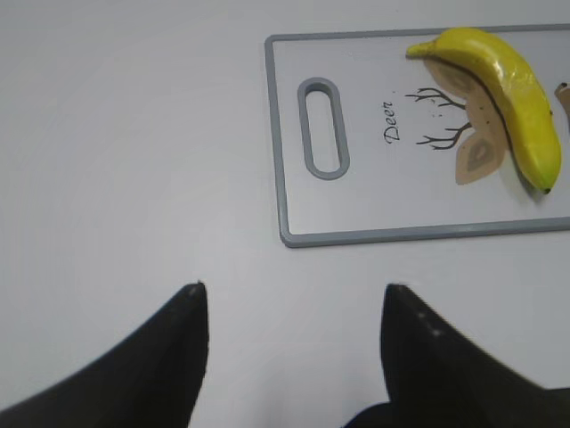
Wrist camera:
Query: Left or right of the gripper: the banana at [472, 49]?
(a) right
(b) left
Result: a
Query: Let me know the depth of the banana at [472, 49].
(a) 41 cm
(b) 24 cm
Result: a
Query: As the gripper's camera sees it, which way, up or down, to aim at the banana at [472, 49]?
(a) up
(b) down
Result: a
